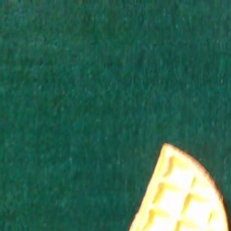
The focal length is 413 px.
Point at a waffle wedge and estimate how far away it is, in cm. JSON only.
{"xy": [182, 212], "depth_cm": 33.5}
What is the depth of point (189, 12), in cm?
38.0
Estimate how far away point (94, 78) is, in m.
0.371
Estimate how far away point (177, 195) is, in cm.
33.6
